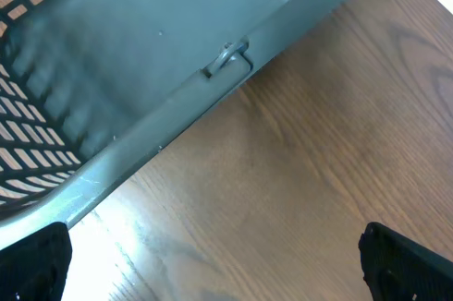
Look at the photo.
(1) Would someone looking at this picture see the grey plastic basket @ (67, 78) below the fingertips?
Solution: No.
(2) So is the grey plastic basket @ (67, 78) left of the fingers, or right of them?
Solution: Hmm, left.
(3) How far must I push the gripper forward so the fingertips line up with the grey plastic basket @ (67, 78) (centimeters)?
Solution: 30.6 centimeters more.
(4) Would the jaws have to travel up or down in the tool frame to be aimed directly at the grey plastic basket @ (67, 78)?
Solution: It's down in the gripper's frame.
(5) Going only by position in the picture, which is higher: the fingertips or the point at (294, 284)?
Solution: The fingertips are higher in the picture.
